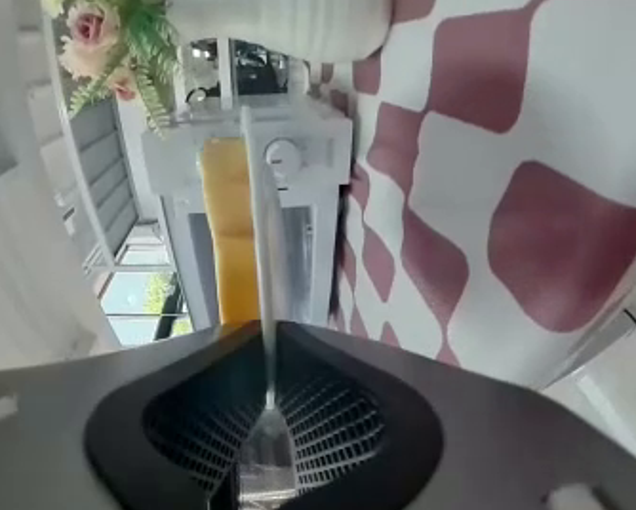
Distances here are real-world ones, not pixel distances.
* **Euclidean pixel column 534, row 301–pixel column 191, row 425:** 156 mm.
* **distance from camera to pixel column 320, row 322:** 535 mm.
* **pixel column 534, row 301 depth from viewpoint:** 133 mm.
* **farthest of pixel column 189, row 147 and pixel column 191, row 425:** Pixel column 189, row 147.
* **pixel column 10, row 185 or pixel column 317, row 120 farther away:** Pixel column 10, row 185.
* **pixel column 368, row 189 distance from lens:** 325 mm.
